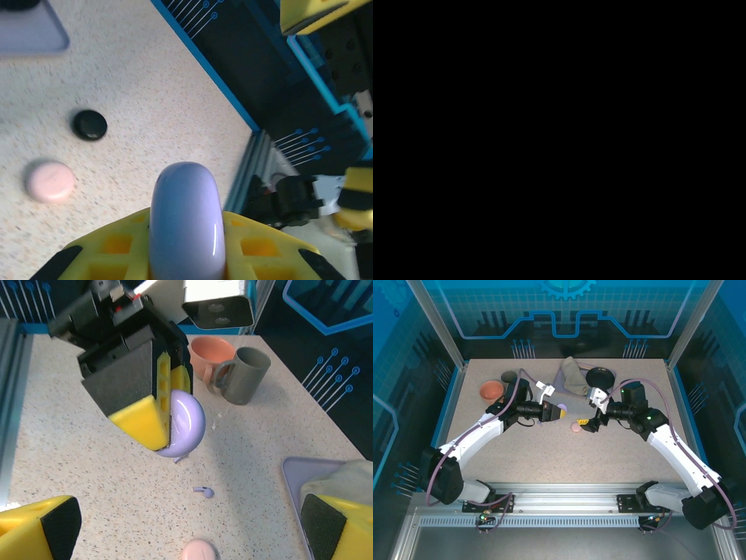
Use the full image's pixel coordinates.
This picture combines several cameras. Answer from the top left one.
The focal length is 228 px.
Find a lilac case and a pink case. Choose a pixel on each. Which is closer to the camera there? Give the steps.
Lilac case: at (186, 227), depth ≈ 5.4 cm
Pink case: at (49, 181), depth ≈ 25.6 cm
Depths: 5.4 < 25.6
Closer: lilac case
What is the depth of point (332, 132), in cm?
66.2
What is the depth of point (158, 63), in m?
0.514
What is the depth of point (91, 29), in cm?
42.0
